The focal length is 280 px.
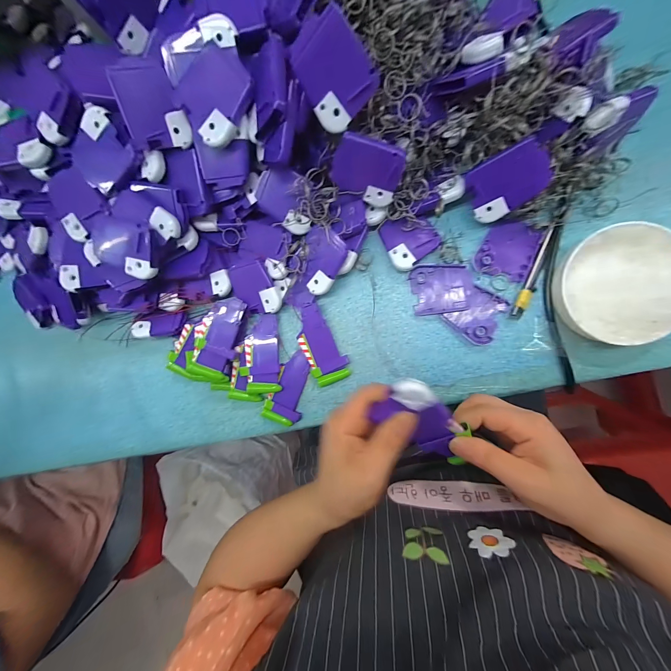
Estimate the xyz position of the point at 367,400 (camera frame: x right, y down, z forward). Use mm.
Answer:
(26, 52, 226)

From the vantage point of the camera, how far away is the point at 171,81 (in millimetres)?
234

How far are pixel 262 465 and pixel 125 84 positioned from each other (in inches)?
29.18

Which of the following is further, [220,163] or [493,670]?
[220,163]

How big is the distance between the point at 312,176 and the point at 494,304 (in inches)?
8.77

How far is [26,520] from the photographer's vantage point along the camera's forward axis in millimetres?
520

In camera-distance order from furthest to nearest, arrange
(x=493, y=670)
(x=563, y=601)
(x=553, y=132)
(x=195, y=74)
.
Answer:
1. (x=553, y=132)
2. (x=195, y=74)
3. (x=563, y=601)
4. (x=493, y=670)

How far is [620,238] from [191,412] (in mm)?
489

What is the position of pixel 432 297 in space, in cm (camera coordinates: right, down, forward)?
(10.4, -4.1, 30.3)

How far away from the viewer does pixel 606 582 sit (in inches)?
7.77

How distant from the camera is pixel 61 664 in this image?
2.121ft

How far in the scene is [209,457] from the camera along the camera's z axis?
2.322 feet

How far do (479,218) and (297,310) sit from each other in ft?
0.68

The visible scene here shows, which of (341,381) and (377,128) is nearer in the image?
(377,128)

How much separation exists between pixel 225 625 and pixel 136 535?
24.97 inches

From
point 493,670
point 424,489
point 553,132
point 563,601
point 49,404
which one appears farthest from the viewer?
point 49,404

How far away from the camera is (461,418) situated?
0.25 m

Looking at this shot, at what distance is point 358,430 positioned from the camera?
22.5cm

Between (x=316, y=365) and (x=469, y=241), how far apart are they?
211 millimetres

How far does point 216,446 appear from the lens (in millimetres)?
727

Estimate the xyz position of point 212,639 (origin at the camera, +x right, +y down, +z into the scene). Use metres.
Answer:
(-0.102, 0.251, 0.233)

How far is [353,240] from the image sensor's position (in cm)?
29.5
